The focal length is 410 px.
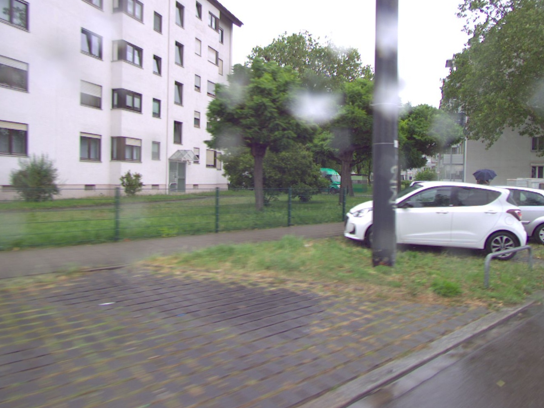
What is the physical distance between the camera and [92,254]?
691 cm

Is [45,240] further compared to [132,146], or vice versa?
[132,146]

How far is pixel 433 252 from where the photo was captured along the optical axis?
27.8 ft

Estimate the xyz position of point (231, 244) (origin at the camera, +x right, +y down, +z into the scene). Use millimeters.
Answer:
(-820, 779, 8188)

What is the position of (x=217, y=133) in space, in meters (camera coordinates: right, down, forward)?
(-1.77, -2.17, 12.95)

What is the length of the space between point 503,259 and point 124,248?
735 centimetres

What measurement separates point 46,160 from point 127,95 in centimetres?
649

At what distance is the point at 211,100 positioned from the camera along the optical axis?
1162cm

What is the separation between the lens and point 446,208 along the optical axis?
8424 millimetres

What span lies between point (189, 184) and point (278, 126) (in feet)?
65.6

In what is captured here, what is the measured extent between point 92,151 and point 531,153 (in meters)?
38.8

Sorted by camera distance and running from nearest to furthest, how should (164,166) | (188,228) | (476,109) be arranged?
(188,228) → (164,166) → (476,109)

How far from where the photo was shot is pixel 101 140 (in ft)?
75.9

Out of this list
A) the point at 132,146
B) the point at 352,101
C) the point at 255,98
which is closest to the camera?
the point at 255,98

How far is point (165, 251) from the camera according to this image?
23.9ft

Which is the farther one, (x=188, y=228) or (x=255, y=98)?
(x=255, y=98)

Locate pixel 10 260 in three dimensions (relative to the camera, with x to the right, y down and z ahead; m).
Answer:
(-4.06, 0.84, 6.27)

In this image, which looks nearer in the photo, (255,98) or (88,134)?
(255,98)

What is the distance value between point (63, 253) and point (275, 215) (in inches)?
262

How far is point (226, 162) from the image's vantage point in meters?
17.5

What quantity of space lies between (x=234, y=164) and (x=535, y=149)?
115ft

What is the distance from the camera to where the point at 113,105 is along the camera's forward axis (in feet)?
77.4

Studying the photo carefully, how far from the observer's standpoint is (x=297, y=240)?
8156 mm
